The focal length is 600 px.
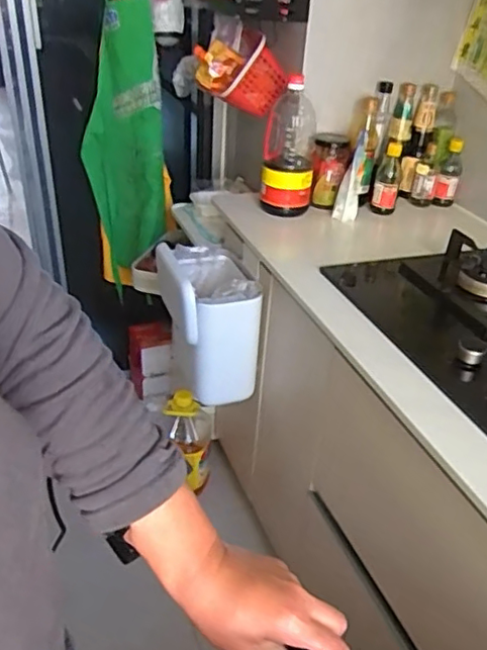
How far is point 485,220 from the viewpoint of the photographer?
1.479 m

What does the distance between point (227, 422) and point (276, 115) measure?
0.695m

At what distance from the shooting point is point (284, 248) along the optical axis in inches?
58.62

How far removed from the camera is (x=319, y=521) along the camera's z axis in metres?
1.177

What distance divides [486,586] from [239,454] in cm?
69.6

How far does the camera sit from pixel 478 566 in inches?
30.47

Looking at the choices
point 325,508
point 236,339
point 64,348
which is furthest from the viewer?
point 236,339

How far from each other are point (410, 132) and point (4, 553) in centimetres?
144.0

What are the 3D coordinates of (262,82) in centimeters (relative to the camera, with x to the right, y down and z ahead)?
(4.4, -53.9, 141.2)

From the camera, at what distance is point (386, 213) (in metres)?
1.459

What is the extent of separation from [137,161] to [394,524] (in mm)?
1224

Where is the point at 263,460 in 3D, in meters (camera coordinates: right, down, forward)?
(0.045, 0.305, 1.314)

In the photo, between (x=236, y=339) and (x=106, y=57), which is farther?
(x=106, y=57)

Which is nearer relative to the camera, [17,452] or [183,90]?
[17,452]

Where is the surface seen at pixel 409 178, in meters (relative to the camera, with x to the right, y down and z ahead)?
(0.418, -0.362, 1.531)

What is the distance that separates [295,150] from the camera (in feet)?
4.573

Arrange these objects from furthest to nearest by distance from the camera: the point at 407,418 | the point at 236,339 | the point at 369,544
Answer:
the point at 236,339 > the point at 369,544 > the point at 407,418

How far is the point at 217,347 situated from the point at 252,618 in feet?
3.020

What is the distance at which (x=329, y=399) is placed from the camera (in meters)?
1.159

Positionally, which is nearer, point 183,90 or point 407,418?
point 407,418

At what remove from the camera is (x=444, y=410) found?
81.1cm

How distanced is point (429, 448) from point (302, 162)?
32.84 inches

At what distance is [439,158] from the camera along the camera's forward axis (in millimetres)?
1516
